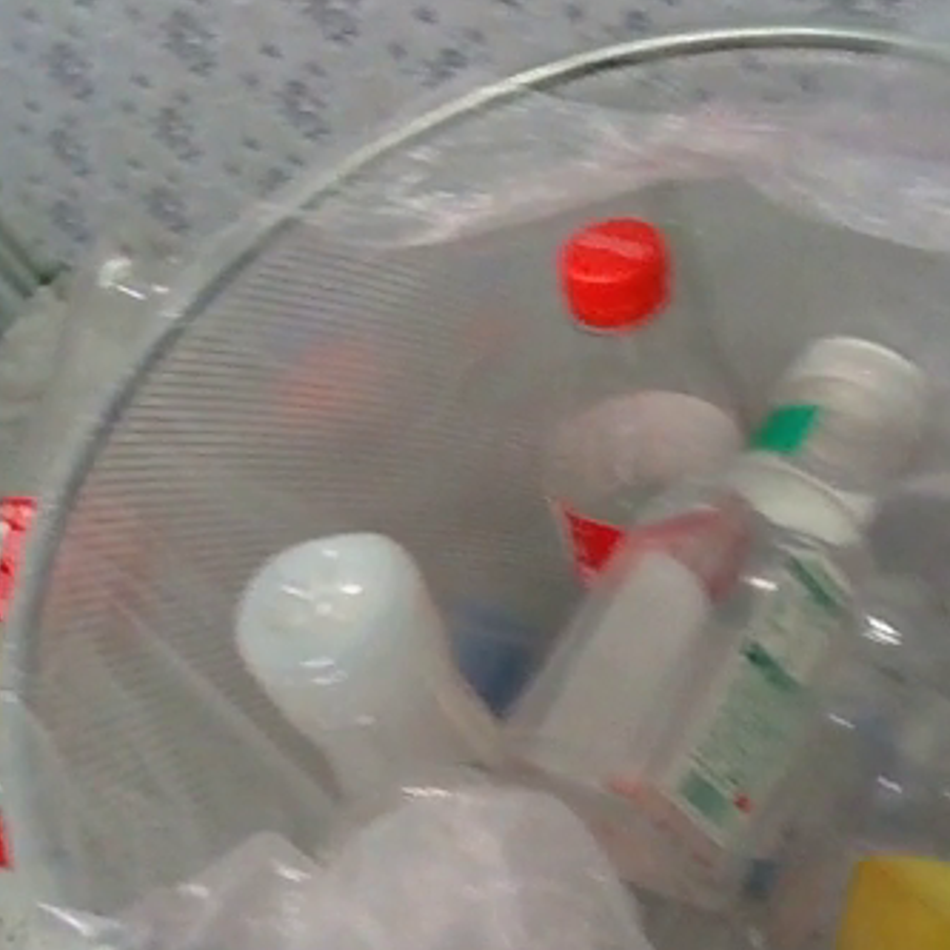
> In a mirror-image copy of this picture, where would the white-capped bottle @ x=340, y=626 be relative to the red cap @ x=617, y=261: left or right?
Right
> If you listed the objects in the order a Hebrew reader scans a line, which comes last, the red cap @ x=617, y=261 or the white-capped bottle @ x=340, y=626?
The white-capped bottle
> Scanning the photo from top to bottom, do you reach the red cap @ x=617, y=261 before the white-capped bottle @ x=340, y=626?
Yes
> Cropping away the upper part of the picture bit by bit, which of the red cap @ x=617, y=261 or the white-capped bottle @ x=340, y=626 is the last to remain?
The white-capped bottle
